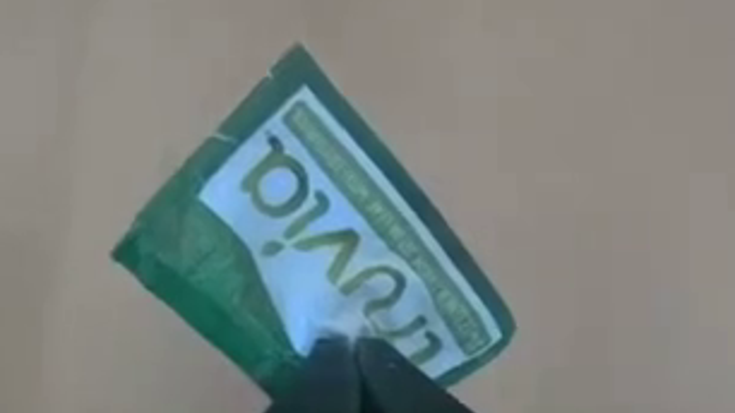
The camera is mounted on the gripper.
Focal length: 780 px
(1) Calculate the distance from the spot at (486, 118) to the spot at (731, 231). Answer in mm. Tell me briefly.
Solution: Somewhere around 58 mm.
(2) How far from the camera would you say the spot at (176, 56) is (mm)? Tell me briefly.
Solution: Estimated at 178 mm.
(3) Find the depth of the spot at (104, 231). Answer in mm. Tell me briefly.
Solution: Maybe 166 mm.
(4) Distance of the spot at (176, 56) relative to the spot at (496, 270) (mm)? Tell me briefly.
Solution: Close to 87 mm.
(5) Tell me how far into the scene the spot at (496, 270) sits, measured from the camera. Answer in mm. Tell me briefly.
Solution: 172 mm.
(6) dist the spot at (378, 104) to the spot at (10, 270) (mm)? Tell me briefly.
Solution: I get 90 mm.
